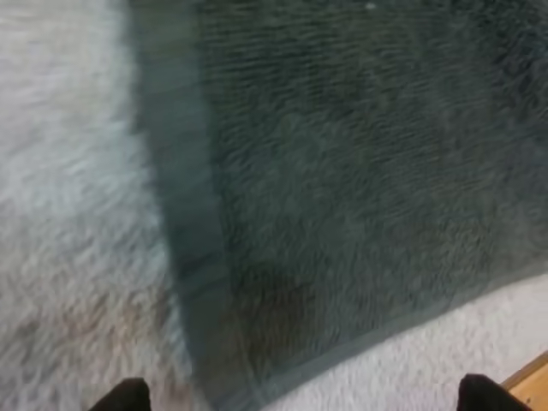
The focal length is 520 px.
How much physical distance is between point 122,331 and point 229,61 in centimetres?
6.3

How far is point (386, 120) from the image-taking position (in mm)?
142

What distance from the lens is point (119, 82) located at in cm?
9.9

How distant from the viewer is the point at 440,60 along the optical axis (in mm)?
148

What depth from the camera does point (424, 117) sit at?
150mm

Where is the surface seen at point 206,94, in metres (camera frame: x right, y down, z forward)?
(-0.017, -0.025, 0.110)

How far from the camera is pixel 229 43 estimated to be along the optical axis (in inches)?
4.33

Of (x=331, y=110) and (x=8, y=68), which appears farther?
(x=331, y=110)

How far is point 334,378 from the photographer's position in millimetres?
159

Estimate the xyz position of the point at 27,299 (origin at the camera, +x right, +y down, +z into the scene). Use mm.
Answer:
(-49, 16, 101)

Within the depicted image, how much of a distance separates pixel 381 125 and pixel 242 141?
0.142 feet

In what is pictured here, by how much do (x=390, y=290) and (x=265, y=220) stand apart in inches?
2.20

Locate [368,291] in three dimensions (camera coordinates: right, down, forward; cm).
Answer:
(2.5, 2.3, 15.8)

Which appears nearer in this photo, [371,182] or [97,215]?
[97,215]

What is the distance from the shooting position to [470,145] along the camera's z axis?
0.17m

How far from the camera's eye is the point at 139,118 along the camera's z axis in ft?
0.34

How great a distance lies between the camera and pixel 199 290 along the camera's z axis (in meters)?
0.12

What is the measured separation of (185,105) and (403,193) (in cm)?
7.4

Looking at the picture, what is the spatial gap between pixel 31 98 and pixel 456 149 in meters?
0.12
